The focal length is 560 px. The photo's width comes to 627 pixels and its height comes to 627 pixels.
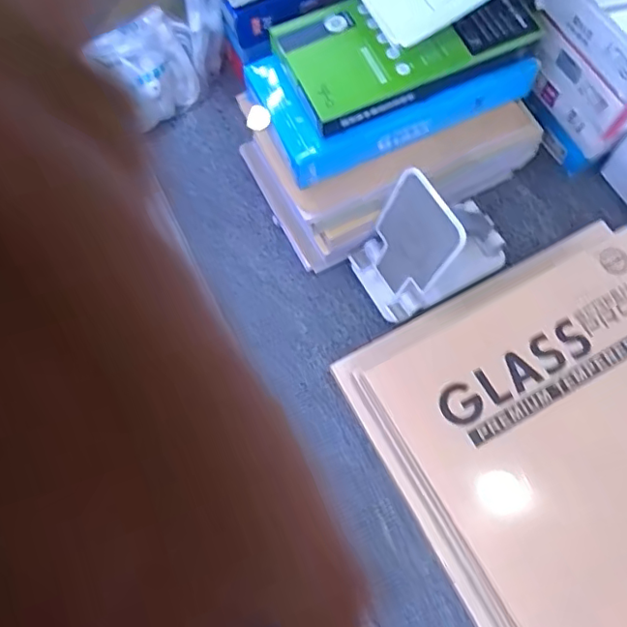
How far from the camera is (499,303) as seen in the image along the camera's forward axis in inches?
13.98

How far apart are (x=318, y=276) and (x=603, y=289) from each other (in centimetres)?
20.1

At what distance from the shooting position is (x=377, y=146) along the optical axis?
41.1cm

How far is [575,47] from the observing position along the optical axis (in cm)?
39.9

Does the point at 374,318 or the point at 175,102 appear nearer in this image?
the point at 374,318

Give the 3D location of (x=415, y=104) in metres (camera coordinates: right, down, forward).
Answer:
(0.072, -0.148, 0.399)

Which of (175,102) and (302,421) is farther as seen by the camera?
(175,102)

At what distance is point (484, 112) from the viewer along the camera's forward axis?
435 mm

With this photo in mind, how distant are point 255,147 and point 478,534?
1.136ft

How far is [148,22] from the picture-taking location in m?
0.457

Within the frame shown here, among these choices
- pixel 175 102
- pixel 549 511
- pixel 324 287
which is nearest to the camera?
pixel 549 511

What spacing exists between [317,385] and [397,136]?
0.192 meters

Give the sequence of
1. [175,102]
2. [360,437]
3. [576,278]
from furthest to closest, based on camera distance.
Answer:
[175,102] → [360,437] → [576,278]

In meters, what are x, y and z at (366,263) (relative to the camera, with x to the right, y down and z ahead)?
(0.041, -0.039, 0.442)

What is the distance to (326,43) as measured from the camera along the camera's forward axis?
397 mm

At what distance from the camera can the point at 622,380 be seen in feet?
1.096

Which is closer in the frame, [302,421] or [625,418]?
[625,418]

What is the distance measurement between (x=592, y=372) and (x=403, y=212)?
6.18 inches

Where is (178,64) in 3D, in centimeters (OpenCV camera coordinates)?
(-11.6, -21.5, 48.5)

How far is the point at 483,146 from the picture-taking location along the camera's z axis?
42.4 centimetres

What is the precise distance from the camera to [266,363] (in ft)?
1.400

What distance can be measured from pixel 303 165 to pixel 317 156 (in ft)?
0.041

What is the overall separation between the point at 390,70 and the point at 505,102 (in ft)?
0.343
